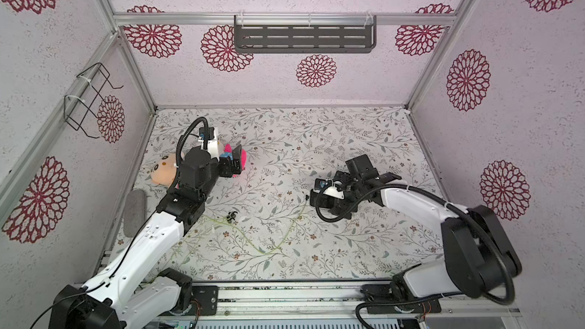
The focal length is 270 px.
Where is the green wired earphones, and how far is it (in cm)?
(231, 218), 89.9 cm
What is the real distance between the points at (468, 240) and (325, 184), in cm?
38.8
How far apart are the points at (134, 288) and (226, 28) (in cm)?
83.6
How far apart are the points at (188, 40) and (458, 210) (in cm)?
96.8
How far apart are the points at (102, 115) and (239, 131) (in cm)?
49.6
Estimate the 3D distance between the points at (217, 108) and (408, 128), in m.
0.836
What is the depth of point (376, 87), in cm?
121.6
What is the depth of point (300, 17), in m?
0.932
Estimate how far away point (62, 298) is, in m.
0.396
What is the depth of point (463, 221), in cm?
45.4
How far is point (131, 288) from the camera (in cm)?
45.2
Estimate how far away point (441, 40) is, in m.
1.022
